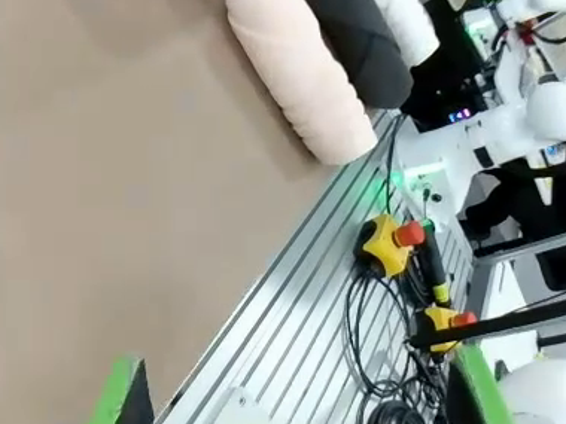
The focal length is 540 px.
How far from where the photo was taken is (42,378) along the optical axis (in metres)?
0.294

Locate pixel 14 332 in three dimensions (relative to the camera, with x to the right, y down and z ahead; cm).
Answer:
(-16.0, 7.1, 29.0)

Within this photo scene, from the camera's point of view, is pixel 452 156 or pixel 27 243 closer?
pixel 27 243

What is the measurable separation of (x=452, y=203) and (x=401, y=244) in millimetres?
287

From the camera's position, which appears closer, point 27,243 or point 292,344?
point 27,243

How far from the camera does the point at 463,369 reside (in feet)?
0.411

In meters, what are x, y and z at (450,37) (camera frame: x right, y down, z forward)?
(0.630, -0.658, 1.902)

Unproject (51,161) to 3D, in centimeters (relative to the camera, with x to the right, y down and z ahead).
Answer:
(-15.7, -3.4, 34.3)

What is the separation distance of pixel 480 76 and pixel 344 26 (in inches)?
61.28

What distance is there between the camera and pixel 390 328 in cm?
89.4

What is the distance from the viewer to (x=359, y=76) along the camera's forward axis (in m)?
0.685

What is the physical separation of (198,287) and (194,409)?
197mm

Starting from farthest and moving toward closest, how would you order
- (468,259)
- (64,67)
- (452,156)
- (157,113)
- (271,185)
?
(468,259) → (452,156) → (271,185) → (157,113) → (64,67)

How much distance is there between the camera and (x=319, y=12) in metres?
0.658

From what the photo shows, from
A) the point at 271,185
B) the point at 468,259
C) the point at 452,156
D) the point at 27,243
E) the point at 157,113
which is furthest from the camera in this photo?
the point at 468,259

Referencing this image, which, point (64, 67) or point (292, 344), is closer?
point (64, 67)

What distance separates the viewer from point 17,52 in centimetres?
33.9

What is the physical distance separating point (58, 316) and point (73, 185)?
9.1 centimetres

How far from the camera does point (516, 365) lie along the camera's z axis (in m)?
1.201

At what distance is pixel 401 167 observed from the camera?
42.39 inches

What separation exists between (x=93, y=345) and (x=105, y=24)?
0.255 metres

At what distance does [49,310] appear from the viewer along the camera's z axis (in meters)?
0.313

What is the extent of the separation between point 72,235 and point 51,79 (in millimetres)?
115
